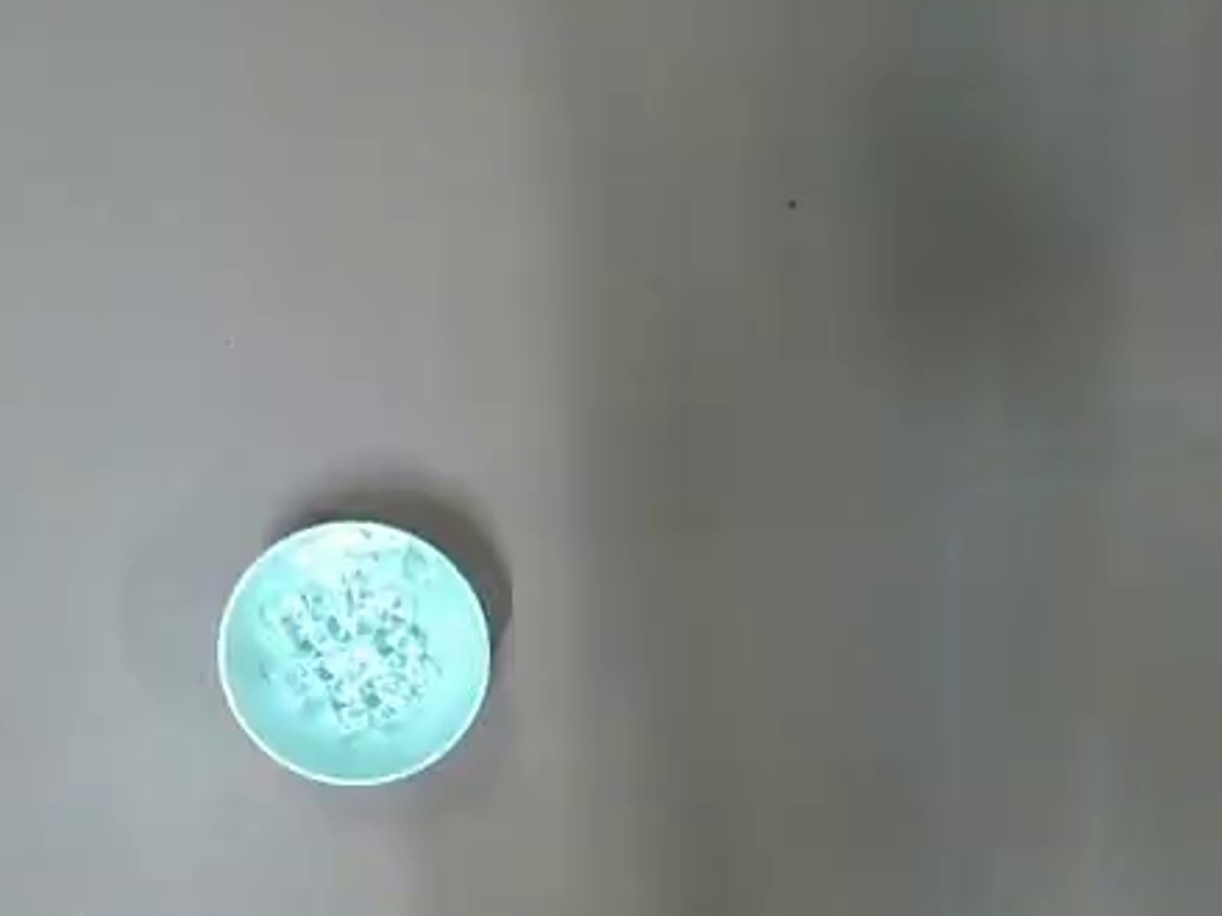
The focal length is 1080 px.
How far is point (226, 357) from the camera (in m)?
0.559
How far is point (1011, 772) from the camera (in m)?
0.610
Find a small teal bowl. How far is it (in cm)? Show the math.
Location: (352, 625)
Opposite edges: (218, 652), (491, 652)
Apparent span = 491 − 218 = 273 px
Real span ≈ 13.7 cm
Distance = focal length × real span / apparent span = 1080 × 13.7 / 273 = 54.2 cm
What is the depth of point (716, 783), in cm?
60.7
